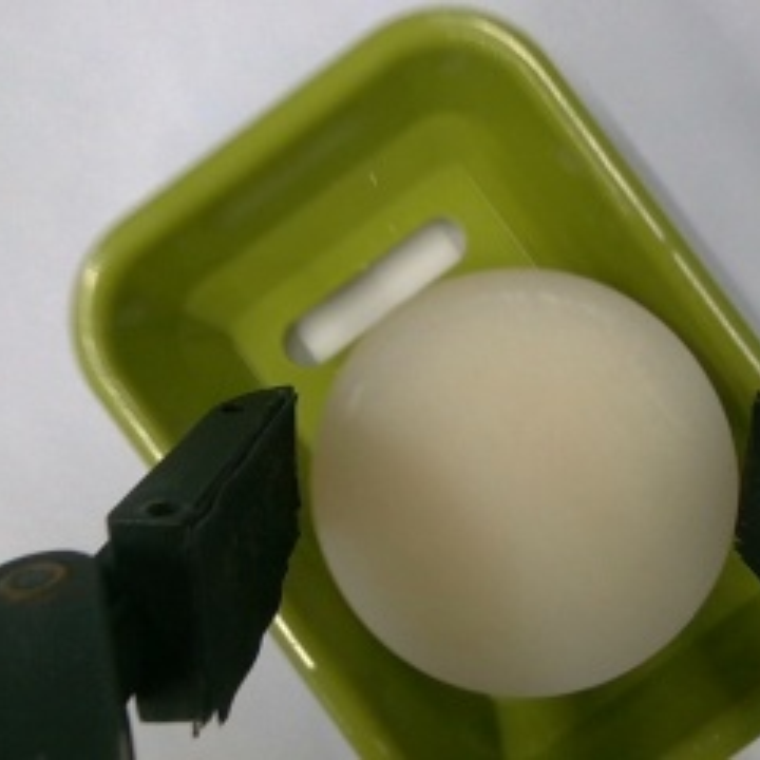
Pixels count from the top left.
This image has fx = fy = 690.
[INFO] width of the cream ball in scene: 53 millimetres
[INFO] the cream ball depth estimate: 98 millimetres
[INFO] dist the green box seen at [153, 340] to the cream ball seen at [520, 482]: 70 millimetres
